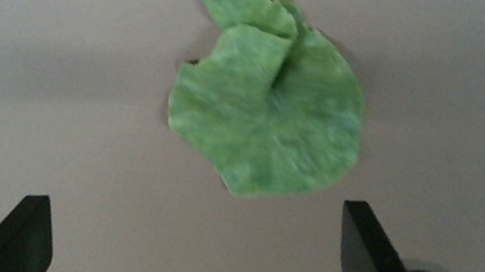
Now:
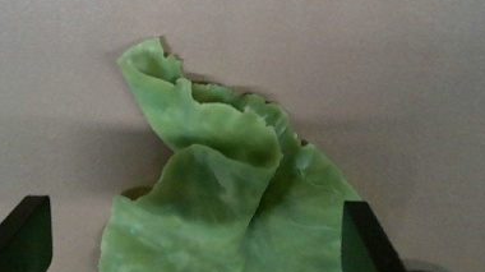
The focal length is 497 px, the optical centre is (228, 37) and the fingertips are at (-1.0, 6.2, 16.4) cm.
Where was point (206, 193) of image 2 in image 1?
[245, 58]
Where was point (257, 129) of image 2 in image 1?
[281, 15]
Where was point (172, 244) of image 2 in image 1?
[219, 98]
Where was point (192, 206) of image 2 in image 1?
[235, 68]
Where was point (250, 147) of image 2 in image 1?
[277, 27]
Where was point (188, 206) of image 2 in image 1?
[232, 68]
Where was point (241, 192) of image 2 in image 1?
[269, 58]
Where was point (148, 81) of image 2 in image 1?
out of view
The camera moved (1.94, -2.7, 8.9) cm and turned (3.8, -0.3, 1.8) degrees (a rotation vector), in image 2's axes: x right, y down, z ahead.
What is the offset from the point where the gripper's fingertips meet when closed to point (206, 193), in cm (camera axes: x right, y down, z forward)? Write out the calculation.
In image 1: (245, 58)
Lens distortion: small
Without the rotation = (245, 58) rotated by (-3.8, 0.3, -1.8) degrees = (249, 91)
Disparity in y = 91 - 193 = -102 px
Pixels from centre = 91 - 37 = 54 px
Depth = (focal length × move down - pixels from centre × move ahead) / disparity = (497 × (-2.7) - 54 × 8.9) / (-102) = (-1341.9 - 480.6) / (-102) = -1822.5 / (-102) = 17.9 cm
Right of the camera = (x - centre x) × depth / focal length = (206 - 228) × 17.9 / 497 = -0.8 cm
Down from the camera = (y - centre y) × depth / focal length = (193 - 37) × 17.9 / 497 = 5.6 cm
Offset = (right, down, depth) - fingertips = (-0.8, 5.6, 17.9) - (-1.0, 6.2, 16.4) = (0.2, -0.6, 1.5) cm
Is that point where the fingertips would close? maybe
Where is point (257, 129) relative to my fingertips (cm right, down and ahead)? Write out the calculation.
In image 1: (281, 15)
Lens distortion: small
Without the rotation = (281, 15) rotated by (-3.8, 0.3, -1.8) degrees = (283, 46)
Disparity in y = 46 - 129 = -83 px
Pixels from centre = 46 - 37 = 9 px
Depth = (focal length × move down - pixels from centre × move ahead) / disparity = (497 × (-2.7) - 9 × 8.9) / (-83) = (-1341.9 - 80.1) / (-83) = -1422 / (-83) = 17.1 cm
Right of the camera = (x - centre x) × depth / focal length = (257 - 228) × 17.1 / 497 = 1.0 cm
Down from the camera = (y - centre y) × depth / focal length = (129 - 37) × 17.1 / 497 = 3.2 cm
Offset = (right, down, depth) - fingertips = (1.0, 3.2, 17.1) - (-1.0, 6.2, 16.4) = (2.0, -3.0, 0.7) cm
Is that point where the fingertips would close? no
